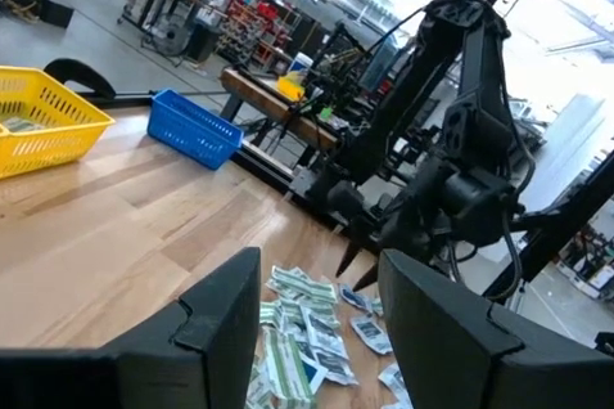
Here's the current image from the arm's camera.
To touch the white packet seen at <373, 335>, the robot must shift its gripper 9.7 centimeters to the right, 26.6 centimeters down and 31.6 centimeters forward.
